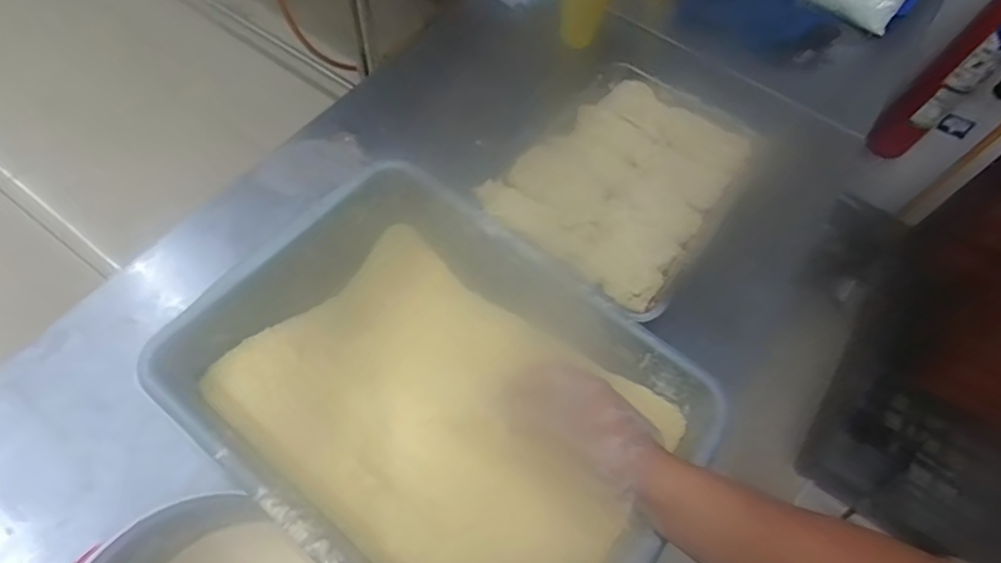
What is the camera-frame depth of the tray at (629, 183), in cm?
80.6
